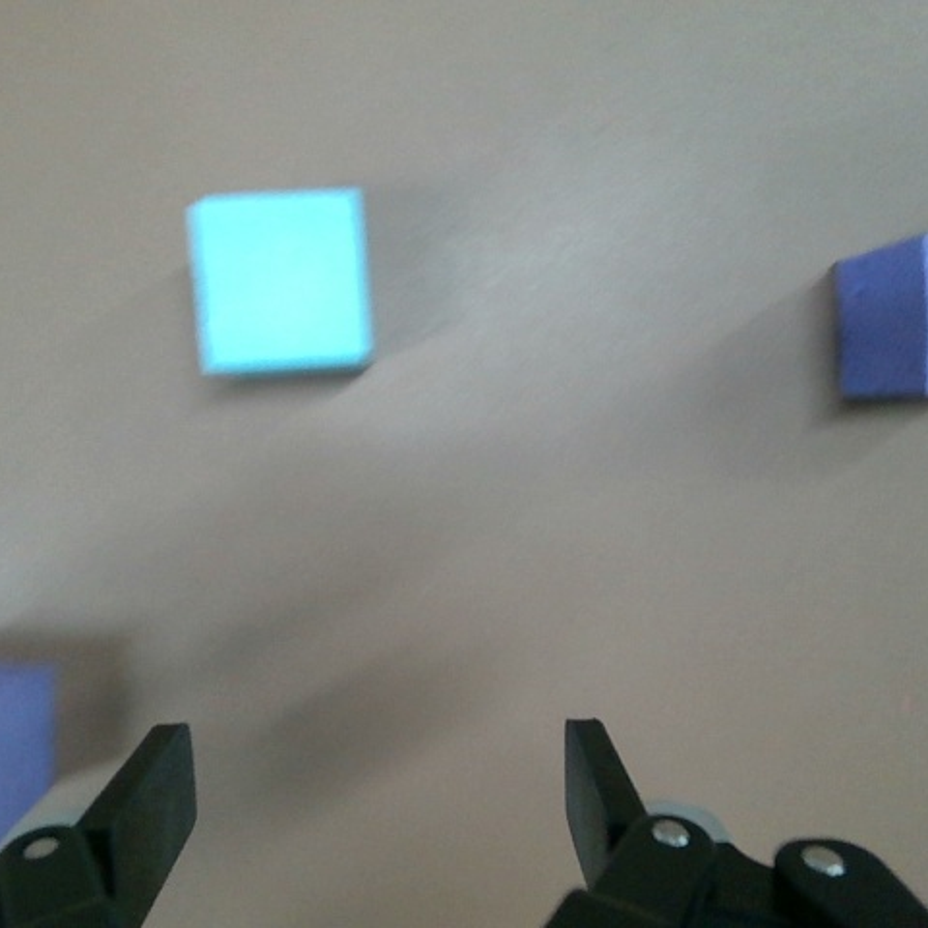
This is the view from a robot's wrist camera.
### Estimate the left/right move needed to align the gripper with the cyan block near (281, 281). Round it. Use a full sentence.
Measured left/right from the fingertips, the cyan block near (281, 281) sits 0.04 m to the left.

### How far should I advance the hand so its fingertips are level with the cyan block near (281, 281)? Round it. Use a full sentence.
Counting only the direction the gripper points, the cyan block near (281, 281) is ahead of the jaw tips by 0.13 m.

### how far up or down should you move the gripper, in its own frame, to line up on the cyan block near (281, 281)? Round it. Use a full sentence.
The up/down move of the end effector in its own frame that lines it up with the cyan block near (281, 281) is 0.11 m up.

